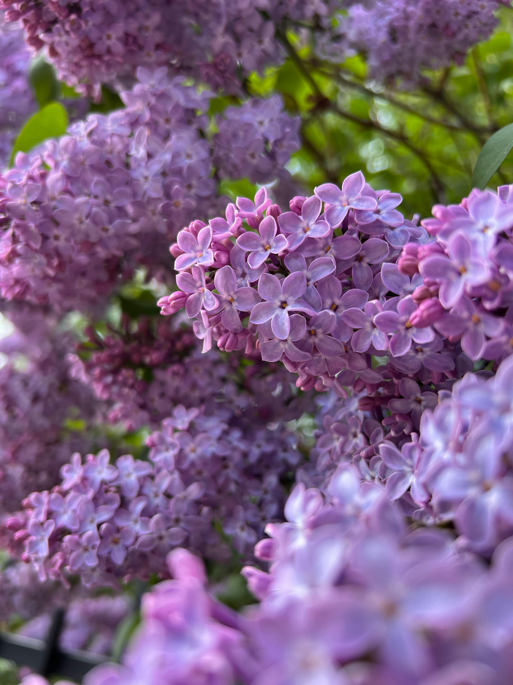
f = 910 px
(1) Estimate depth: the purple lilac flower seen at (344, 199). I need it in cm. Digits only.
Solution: 28.7
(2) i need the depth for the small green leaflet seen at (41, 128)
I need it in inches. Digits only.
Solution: 17.5
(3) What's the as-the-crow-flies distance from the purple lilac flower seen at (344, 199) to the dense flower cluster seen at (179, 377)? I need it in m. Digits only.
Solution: 0.157
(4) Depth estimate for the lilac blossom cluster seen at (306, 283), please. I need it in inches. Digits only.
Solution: 10.9
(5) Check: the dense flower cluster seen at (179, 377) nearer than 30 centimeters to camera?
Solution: No.
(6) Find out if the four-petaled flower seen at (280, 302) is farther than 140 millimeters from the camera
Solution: Yes.
